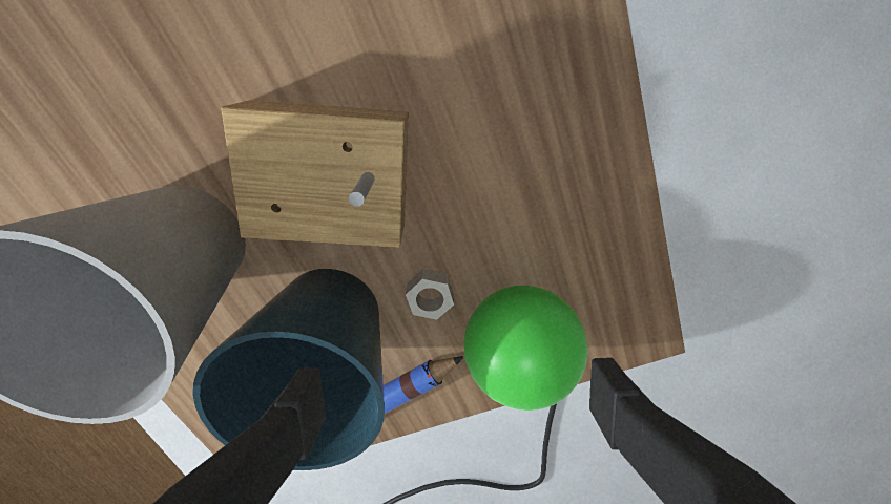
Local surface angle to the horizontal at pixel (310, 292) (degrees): 81°
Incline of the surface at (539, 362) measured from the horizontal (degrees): 23°
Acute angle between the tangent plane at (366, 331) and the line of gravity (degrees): 9°
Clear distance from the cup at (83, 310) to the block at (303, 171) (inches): 0.5 inches
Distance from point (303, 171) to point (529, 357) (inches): 5.4 inches
